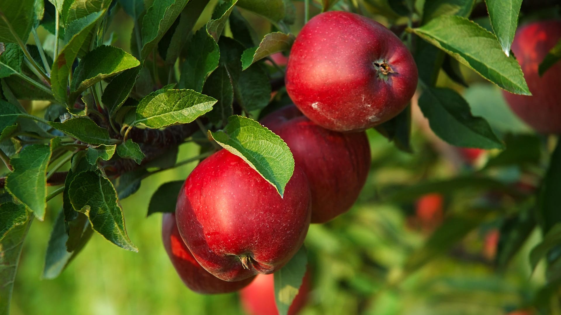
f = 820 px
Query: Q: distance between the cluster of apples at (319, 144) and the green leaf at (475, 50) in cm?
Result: 10.4 centimeters
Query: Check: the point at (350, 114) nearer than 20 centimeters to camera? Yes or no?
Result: no
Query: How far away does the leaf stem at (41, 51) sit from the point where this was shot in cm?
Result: 46.7 centimeters
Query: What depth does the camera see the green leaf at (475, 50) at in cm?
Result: 45.8 centimeters
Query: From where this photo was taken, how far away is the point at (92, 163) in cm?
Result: 43.2 centimeters
